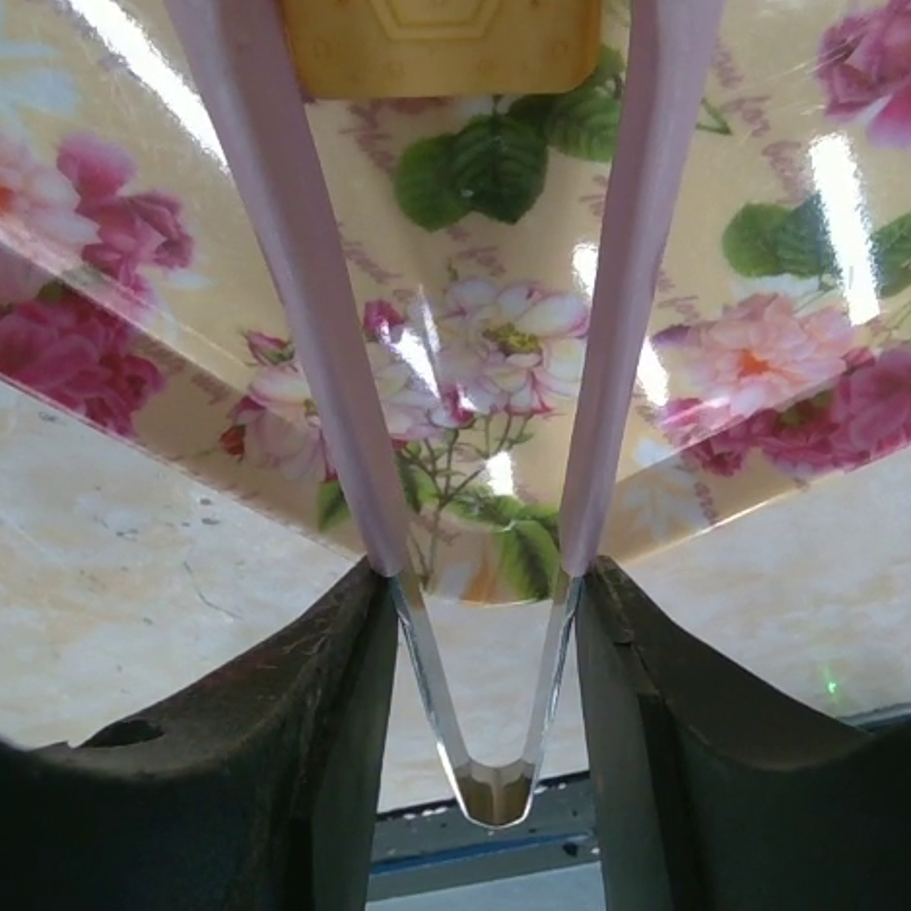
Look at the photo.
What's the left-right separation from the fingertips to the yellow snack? 1.0 centimeters left
